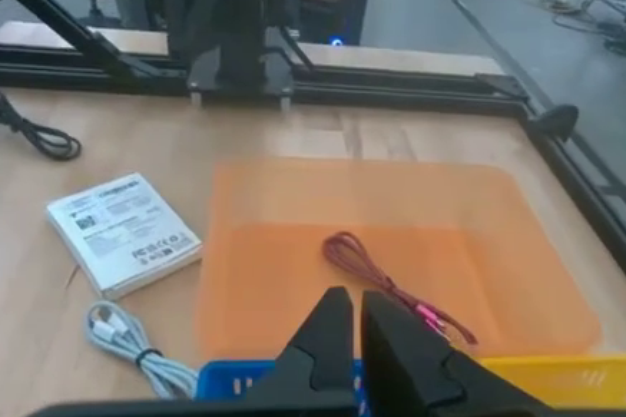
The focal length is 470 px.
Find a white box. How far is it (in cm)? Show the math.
Position in the image: (131, 241)
Endpoints: (74, 255), (171, 209)
Size in pixels = √((171 - 74)² + (255 - 209)²) = 107 px
Physical size ≈ 8.4 cm
Depth = focal length × physical size / size in pixels = 470 × 8.4 / 107 = 36.9 cm
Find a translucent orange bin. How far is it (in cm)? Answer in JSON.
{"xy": [443, 221], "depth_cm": 44.4}
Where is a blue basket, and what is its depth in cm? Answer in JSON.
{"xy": [227, 376], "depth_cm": 25.9}
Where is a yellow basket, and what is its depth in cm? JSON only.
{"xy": [593, 381], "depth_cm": 29.4}
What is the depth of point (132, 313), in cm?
34.0
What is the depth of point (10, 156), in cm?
45.1
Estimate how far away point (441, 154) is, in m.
0.540
